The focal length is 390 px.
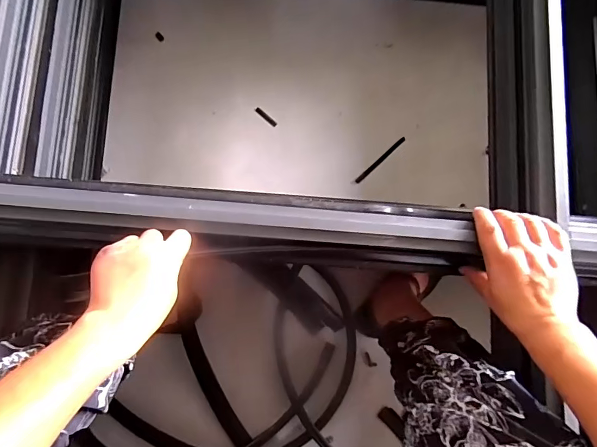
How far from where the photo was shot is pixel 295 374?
767 mm

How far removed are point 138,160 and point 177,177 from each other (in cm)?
8.7

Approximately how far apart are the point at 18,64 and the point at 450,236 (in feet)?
1.99

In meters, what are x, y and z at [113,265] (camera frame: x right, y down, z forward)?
(-0.170, 0.039, 0.350)

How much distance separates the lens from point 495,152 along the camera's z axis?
21.79 inches

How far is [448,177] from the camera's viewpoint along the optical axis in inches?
33.56

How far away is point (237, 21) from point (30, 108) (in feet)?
1.65

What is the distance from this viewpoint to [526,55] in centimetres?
53.0

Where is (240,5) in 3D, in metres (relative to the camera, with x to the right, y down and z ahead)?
(-0.131, -0.487, 0.869)

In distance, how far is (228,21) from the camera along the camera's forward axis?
86.7 centimetres

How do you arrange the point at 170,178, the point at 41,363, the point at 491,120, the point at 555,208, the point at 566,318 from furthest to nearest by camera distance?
the point at 170,178 → the point at 491,120 → the point at 555,208 → the point at 566,318 → the point at 41,363

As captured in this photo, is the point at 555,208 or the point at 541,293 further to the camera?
the point at 555,208

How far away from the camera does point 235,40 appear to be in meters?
0.87

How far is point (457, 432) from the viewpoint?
384mm

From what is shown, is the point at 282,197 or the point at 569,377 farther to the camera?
the point at 282,197

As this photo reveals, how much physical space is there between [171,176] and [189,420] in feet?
1.58

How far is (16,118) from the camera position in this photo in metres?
0.52

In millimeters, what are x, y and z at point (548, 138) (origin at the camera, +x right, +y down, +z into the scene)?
(300, -103, 494)

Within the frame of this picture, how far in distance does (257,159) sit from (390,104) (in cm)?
31.9

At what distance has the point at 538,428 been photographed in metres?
0.35

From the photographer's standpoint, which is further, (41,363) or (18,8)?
(18,8)

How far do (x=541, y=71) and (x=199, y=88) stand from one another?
630mm

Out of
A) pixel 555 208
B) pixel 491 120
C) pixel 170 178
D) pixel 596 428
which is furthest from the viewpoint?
pixel 170 178
